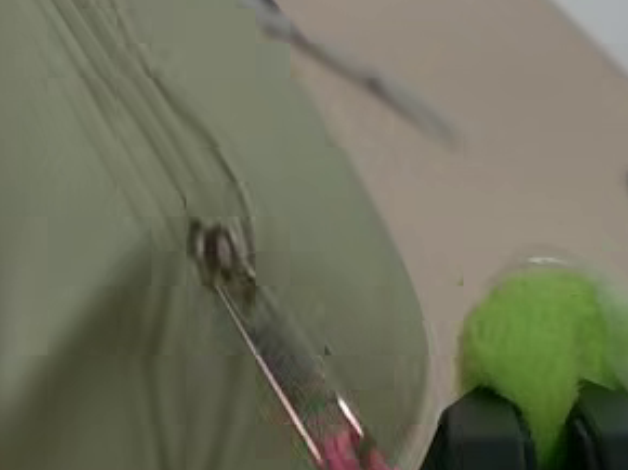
Does the gap between the lens and the point at (577, 349) exceed 17cm? Reply YES or NO.
NO
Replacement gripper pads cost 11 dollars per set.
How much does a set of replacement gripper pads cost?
11 dollars
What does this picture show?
A blurry close-up from a gripper camera shows a dull green surface beside a beige one, with a clear and metallic-looking item, a thin gray object and a fuzzy item near dark gripper fingers.
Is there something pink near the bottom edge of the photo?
Yes, there is.
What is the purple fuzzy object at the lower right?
It's bright green, not purple.
In this picture, how far from the camera is pixel (167, 150)? Tell me briefly.
About 13.7cm from the camera.
From this vantage point, how far off is pixel (432, 141)? Tell me briefly.
Looks like 43.4cm.
